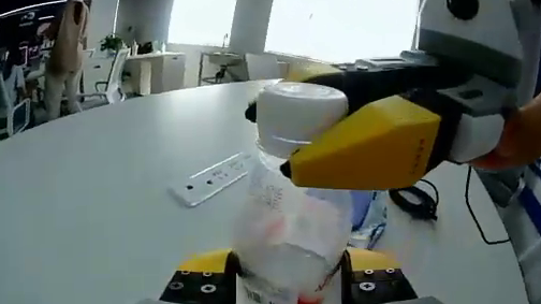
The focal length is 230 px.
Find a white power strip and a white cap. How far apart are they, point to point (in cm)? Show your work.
White power strip: at (194, 190), depth ≈ 31.1 cm
White cap: at (295, 111), depth ≈ 6.3 cm
Offset across the image ≈ 15.6 cm
Depth offset = 31.1 − 6.3 = 24.8 cm
Distance = √(offset across the image² + depth offset²) = √(15.6² + 24.8²) = 29.3 cm
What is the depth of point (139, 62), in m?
2.90
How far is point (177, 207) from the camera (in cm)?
27.1
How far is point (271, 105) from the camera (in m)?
0.07
